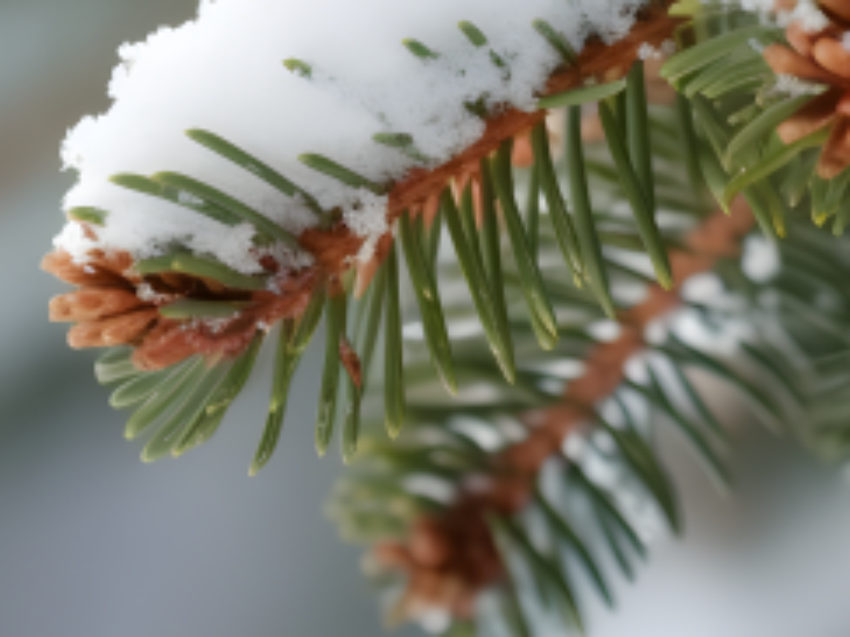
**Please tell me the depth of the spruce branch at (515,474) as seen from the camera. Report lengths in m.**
0.224 m, roughly.

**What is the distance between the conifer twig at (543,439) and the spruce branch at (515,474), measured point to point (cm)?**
Straight line: 0.6 cm.

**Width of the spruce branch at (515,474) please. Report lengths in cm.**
Looks like 3.1 cm.

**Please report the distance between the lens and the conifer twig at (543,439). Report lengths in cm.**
It's about 22.3 cm away.

